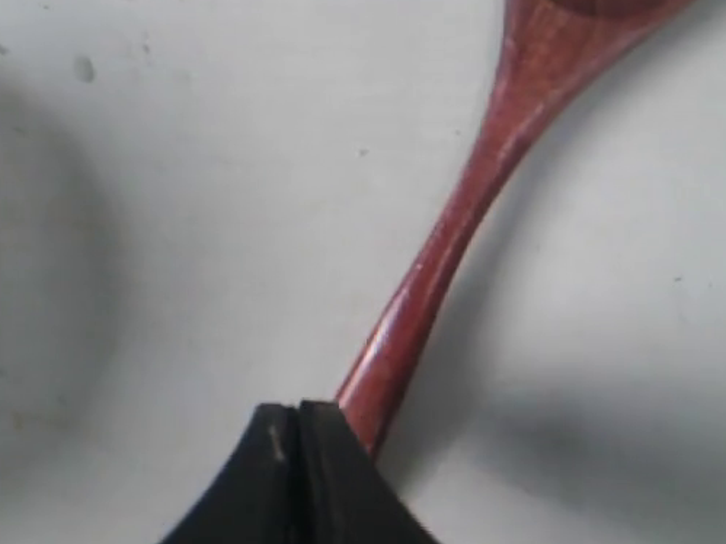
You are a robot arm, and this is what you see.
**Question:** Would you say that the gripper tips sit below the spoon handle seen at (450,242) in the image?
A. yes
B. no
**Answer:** A

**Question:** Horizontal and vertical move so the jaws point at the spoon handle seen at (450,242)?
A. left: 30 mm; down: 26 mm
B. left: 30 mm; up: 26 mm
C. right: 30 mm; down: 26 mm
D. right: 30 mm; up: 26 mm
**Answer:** D

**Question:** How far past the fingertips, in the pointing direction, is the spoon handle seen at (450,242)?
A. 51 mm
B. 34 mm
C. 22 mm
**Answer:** B

